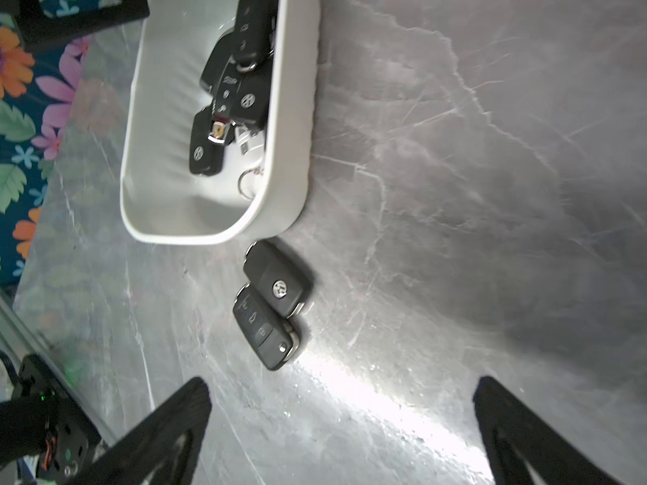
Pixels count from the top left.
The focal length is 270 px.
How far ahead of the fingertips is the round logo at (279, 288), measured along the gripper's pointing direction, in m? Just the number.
0.110
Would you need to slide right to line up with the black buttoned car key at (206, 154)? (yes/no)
no
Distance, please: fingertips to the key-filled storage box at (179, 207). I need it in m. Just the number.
0.237
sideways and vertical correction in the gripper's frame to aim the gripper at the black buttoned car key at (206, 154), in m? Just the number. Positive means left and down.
(0.123, -0.037)
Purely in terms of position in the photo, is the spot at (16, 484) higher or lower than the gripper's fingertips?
lower
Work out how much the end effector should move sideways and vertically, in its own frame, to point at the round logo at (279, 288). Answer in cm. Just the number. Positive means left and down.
(4.1, 3.9)
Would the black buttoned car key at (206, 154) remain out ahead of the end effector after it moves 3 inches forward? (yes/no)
yes
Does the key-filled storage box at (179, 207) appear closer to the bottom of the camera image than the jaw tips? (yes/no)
no
